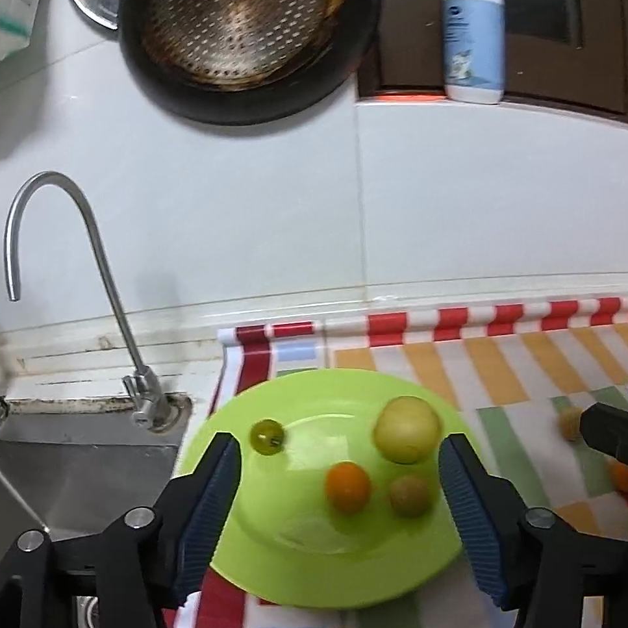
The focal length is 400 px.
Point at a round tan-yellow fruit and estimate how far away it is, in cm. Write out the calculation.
Location: (407, 432)
Endpoints: (399, 463), (416, 397)
Span in the image = sqrt((416 - 399)^2 + (463 - 397)^2) = 68 px
Real span: about 4.9 cm
Distance = focal length * real span / span in the image = 400 * 4.9 / 68 = 28.8 cm
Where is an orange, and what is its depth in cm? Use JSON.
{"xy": [345, 485], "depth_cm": 24.7}
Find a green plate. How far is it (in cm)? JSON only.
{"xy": [284, 546], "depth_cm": 23.0}
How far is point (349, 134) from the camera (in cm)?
32.6
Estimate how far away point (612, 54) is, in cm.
31.8
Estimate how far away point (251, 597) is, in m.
0.204
